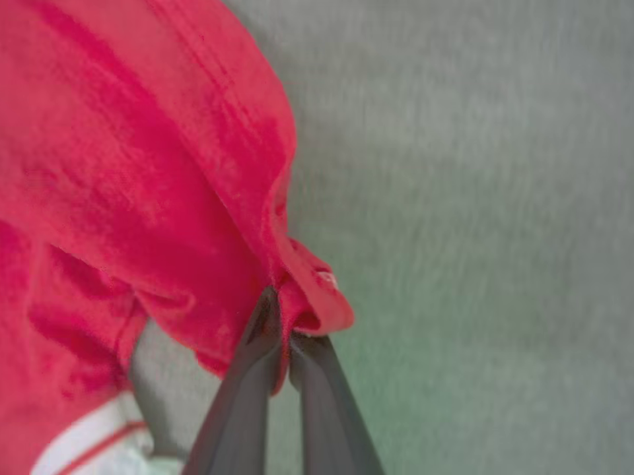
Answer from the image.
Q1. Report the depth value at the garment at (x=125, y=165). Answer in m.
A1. It's roughly 0.11 metres from the lens.

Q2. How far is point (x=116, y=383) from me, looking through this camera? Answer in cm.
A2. Approximately 12 centimetres.

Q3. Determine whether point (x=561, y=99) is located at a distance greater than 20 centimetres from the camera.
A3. No

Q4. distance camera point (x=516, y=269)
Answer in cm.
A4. About 13 centimetres from the camera.

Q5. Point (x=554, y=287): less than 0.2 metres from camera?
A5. Yes

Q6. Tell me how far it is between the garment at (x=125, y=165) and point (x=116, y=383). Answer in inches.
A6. The distance is about 3 inches.

